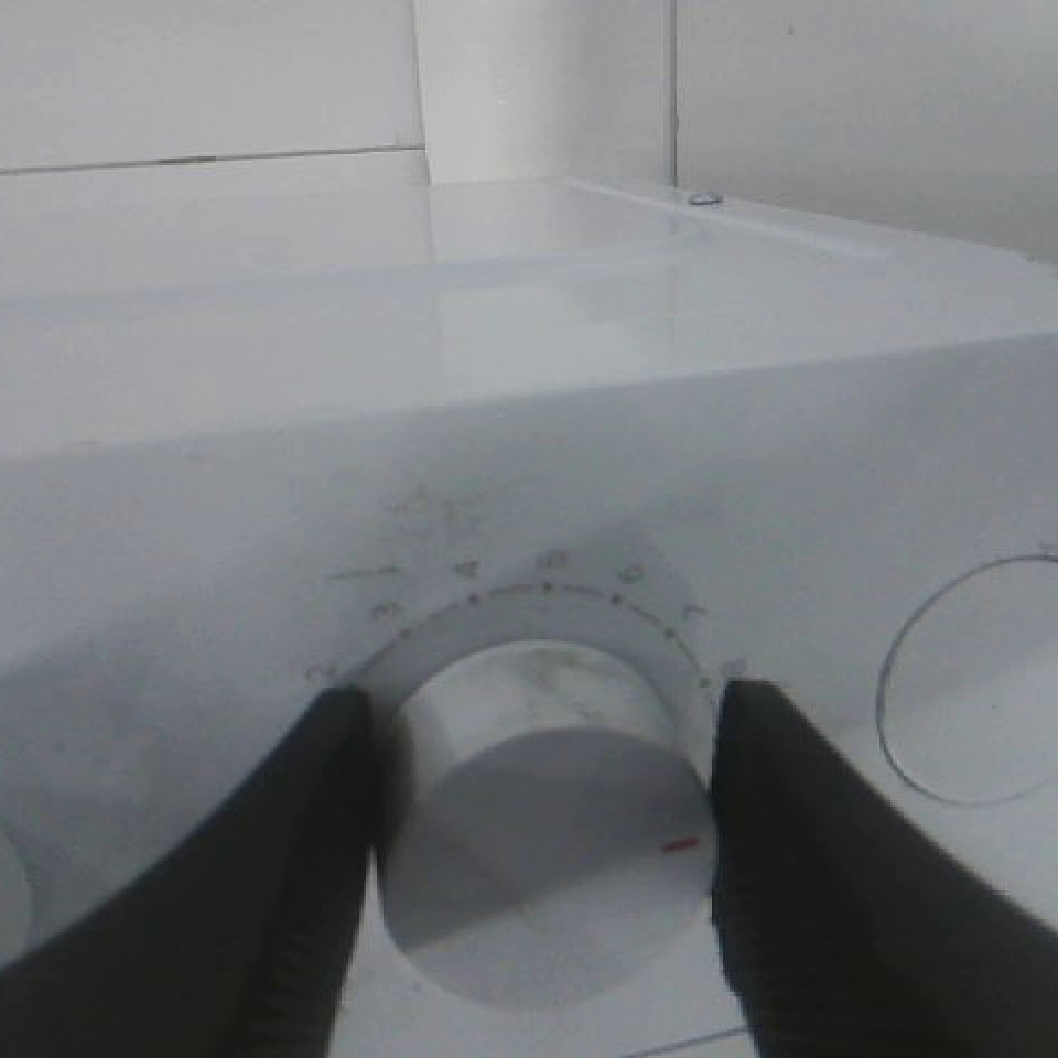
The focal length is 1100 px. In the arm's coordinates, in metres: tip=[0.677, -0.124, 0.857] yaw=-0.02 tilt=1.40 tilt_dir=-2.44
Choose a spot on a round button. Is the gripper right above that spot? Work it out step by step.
Round button: at (997, 673)
Spot straight below the gripper: (534, 771)
Gap right in the image ≈ -0.002 m
Gap up in the image ≈ -0.010 m (measured in the arm's xy plane; from this camera angle, the point appears above the landing spot)
Image right, in the arm's axes = (cos(yaw), sin(yaw)) = (cos(-0.02), sin(-0.02)) = (1.000, -0.020)
Image up, in the arm's axes = (-sin(yaw), cos(yaw)) = (0.020, 1.000)
Move = gap right × image right + gap up × image up = -0.002 × (1.000, -0.020) + (-0.010) × (0.020, 1.000) = (-0.002, -0.010) m
New position = tip + move = (0.677, -0.124) + (-0.002, -0.010) = (0.675, -0.134) m
Length of the move = √((-0.002)² + (-0.010)²) = 0.010 m
Lined up (within 0.02 m)? 0.010 < 0.02, so yes
